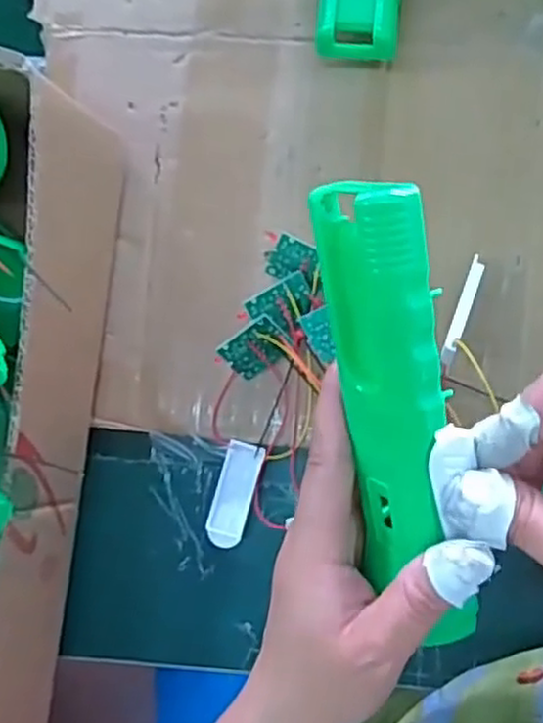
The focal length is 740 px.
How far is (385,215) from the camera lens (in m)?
0.212

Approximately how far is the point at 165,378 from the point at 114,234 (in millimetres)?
83

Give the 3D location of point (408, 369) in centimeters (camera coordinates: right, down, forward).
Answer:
(4.4, 0.3, 22.7)

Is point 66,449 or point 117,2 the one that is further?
point 117,2

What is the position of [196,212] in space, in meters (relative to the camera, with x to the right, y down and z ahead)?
(-0.038, -0.081, 0.433)

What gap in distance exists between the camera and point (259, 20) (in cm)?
44.0

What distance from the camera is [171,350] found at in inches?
16.95

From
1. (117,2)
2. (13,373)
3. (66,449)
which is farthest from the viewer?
(117,2)

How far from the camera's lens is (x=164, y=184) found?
436 millimetres

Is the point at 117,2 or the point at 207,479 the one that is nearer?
the point at 207,479

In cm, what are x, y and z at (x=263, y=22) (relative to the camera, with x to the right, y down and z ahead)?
(0.0, -18.9, 43.9)

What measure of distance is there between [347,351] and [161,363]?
0.206m

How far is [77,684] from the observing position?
81.1 cm

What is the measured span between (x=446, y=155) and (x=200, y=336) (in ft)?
0.552

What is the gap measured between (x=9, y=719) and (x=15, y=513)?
0.339ft

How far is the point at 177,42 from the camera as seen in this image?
44.9cm

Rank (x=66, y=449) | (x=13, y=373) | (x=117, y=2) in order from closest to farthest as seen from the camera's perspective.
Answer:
(x=13, y=373) → (x=66, y=449) → (x=117, y=2)

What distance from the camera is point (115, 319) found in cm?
43.5

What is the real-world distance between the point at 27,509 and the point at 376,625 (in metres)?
0.203

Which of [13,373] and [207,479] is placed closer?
[13,373]

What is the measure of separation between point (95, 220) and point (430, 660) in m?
0.294

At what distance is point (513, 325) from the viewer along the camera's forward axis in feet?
1.245

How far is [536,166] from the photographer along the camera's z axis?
388 millimetres
